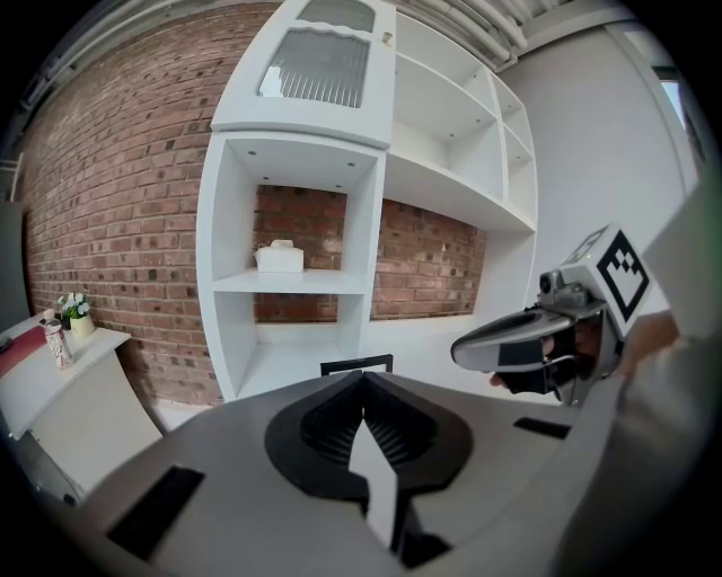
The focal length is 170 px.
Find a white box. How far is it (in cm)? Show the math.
Pixel: (279, 257)
Opposite edges: (255, 256), (304, 256)
Apparent size = 304 - 255 = 49 px
Real size: about 10.7 cm
Distance from the camera = focal length * real size / apparent size = 170 * 10.7 / 49 = 37.1 cm
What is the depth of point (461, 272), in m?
0.82
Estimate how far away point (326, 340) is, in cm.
55.4
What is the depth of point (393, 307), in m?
0.71
